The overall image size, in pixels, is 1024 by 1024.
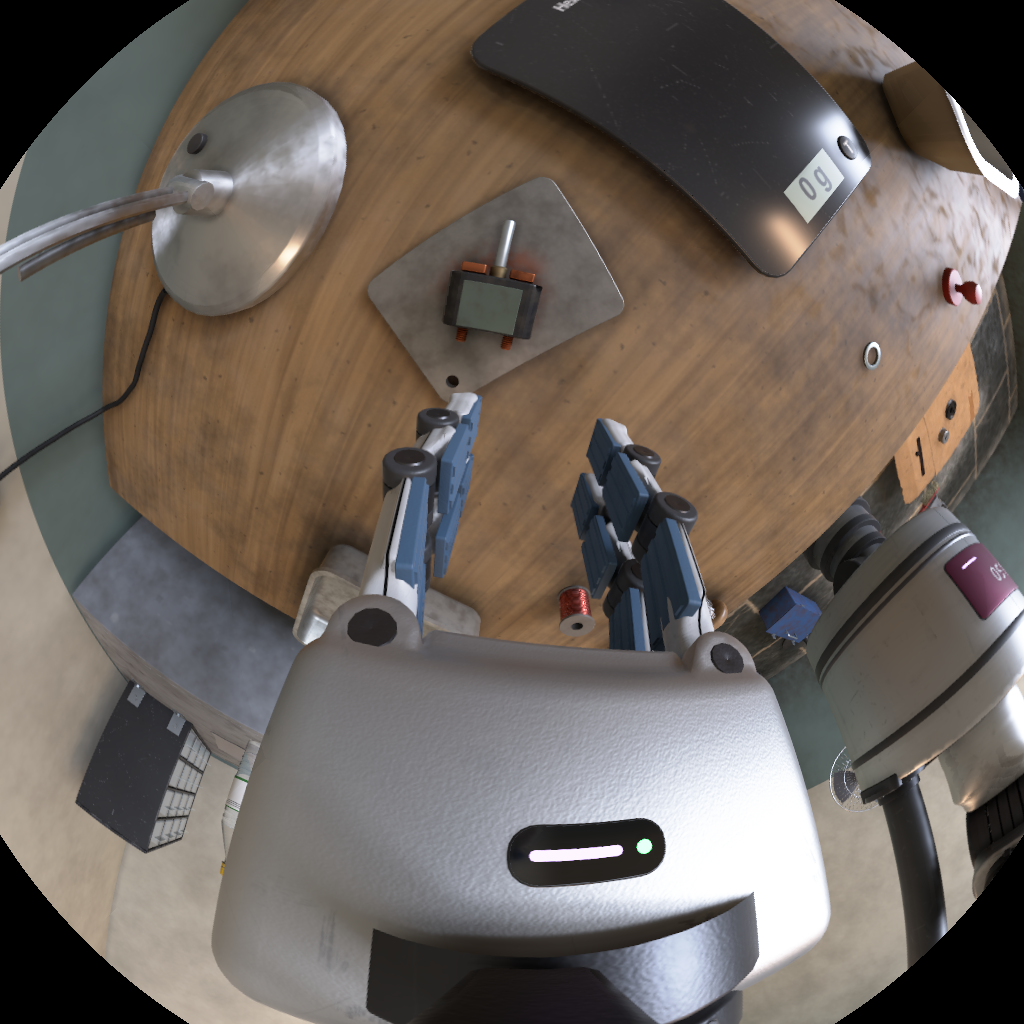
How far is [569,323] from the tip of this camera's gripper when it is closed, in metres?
0.096

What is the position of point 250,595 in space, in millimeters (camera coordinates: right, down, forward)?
(-384, 123, 431)

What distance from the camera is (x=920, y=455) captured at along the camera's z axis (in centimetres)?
81.6

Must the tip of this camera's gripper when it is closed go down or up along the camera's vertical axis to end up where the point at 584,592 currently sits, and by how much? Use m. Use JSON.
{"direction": "down", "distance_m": 0.083}

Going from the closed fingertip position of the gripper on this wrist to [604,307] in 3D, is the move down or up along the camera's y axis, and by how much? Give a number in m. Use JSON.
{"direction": "up", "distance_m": 0.096}

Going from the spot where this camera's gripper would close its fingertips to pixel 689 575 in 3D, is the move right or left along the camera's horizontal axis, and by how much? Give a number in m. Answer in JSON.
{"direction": "right", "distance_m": 0.033}

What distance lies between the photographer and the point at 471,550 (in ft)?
0.923

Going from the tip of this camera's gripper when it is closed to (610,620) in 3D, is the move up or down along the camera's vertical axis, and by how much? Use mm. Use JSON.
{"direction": "down", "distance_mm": 52}

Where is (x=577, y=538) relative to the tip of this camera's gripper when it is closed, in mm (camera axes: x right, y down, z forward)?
(42, 35, 123)

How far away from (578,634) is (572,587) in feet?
0.131

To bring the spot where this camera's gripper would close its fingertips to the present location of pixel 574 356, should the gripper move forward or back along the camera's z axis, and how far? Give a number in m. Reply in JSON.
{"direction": "forward", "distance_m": 0.047}

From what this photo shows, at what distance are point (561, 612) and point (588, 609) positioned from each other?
2.2 cm

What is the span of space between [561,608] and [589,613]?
2.4 cm

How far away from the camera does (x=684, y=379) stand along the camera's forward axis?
0.650ft

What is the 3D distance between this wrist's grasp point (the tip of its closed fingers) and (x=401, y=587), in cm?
9.2

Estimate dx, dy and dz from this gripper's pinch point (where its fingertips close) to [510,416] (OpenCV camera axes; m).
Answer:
(-0.009, -0.044, 0.071)

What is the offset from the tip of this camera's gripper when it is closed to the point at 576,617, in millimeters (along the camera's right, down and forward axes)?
(43, 97, 126)

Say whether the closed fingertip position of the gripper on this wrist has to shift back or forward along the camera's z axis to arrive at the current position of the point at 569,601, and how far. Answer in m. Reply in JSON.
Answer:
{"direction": "forward", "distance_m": 0.141}

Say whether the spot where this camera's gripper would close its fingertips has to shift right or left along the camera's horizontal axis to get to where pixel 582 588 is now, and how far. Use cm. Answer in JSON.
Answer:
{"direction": "right", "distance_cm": 5.2}

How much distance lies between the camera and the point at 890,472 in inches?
40.05
